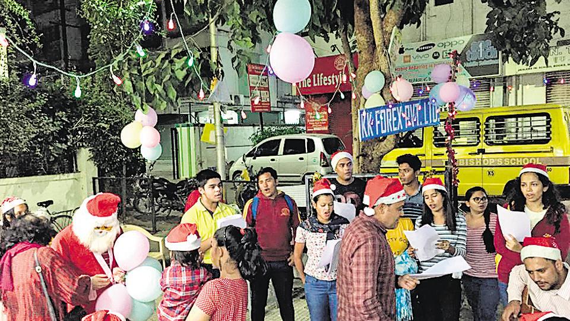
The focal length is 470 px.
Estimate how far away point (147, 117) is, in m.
5.480
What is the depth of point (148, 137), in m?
5.406
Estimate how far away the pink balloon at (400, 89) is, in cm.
503.9
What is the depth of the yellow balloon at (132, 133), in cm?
543.0
